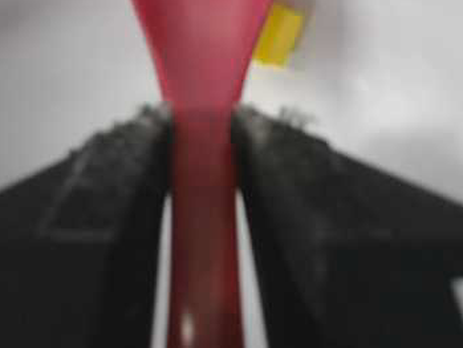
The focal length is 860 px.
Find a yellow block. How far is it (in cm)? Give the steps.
Location: (284, 23)
Opposite edges: (268, 64), (289, 8)
Size in pixels = sqrt((289 - 268)^2 + (64 - 8)^2) = 60 px
True size ≈ 1.5 cm
Depth = focal length * true size / size in pixels = 860 * 1.5 / 60 = 21.5 cm
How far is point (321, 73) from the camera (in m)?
0.223
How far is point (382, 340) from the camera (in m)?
0.073
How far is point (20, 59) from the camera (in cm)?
22.5
